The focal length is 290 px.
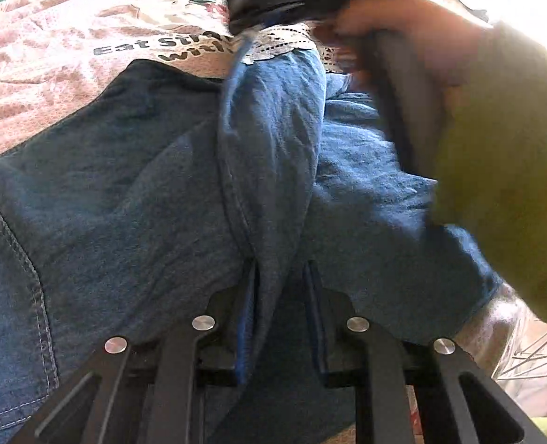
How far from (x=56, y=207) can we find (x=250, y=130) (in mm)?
106

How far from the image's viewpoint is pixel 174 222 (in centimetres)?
11.8

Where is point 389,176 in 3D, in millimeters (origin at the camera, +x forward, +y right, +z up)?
(175, 75, 29)

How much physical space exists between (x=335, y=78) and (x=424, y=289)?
183 millimetres

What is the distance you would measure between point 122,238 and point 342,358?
94 mm

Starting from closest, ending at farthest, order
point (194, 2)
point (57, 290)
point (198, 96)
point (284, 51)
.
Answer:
1. point (57, 290)
2. point (198, 96)
3. point (284, 51)
4. point (194, 2)

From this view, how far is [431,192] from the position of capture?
178 millimetres

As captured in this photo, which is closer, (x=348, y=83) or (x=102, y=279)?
(x=102, y=279)

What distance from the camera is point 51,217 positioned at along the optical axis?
101 millimetres

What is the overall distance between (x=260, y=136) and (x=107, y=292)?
0.104 m

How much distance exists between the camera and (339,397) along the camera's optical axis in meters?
0.106

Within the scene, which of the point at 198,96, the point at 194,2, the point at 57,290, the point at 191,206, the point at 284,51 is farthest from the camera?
the point at 194,2

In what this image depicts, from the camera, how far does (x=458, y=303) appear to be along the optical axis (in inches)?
5.80

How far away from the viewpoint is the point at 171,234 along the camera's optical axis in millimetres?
116

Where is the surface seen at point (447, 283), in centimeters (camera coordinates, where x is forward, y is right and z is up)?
(15.0, 10.5, -4.0)

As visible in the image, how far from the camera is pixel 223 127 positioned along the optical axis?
0.144 meters

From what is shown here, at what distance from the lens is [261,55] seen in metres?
0.204

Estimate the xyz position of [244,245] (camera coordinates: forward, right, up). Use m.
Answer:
(0.122, -0.012, -0.010)

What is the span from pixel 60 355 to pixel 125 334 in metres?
0.030

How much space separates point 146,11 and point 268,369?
36.9 centimetres

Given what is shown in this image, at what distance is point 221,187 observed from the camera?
13.2 centimetres

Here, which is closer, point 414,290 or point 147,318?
point 147,318

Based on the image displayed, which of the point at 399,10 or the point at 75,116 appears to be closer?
the point at 399,10
